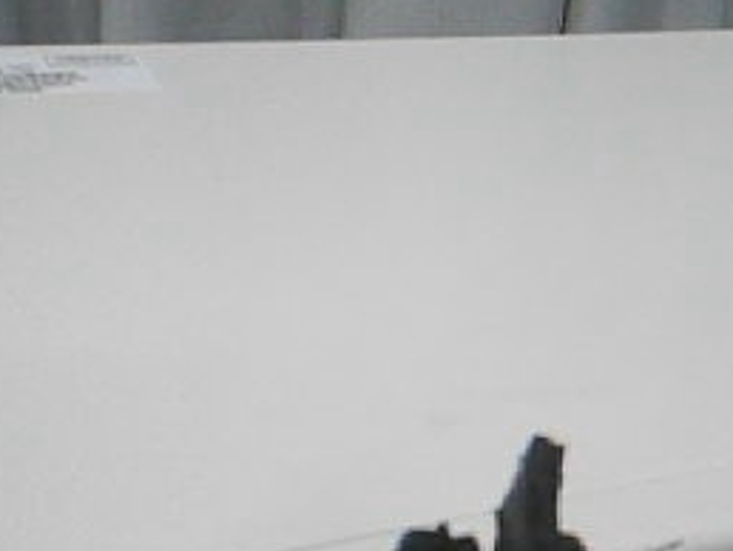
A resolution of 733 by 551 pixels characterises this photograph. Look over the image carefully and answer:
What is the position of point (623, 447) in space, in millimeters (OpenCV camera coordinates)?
(35, 24, 189)

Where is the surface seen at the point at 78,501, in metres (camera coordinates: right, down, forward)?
(-0.034, 0.027, 0.171)

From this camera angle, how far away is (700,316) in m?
0.23

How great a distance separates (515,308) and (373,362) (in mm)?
31

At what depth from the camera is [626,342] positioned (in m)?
0.22

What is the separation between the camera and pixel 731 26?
0.61 meters

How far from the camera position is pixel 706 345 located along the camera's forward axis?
0.22 metres

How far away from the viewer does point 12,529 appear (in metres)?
0.16

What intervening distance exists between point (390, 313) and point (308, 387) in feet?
0.09

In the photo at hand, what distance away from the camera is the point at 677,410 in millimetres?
200

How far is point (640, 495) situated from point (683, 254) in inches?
3.20

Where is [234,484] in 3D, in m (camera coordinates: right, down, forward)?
(-0.016, 0.026, 0.176)

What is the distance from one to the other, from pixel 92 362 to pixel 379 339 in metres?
0.04

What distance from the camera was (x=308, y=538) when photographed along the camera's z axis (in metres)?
0.17

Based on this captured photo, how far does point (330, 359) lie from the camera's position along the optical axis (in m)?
0.21

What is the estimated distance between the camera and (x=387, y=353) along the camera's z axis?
20.9 centimetres
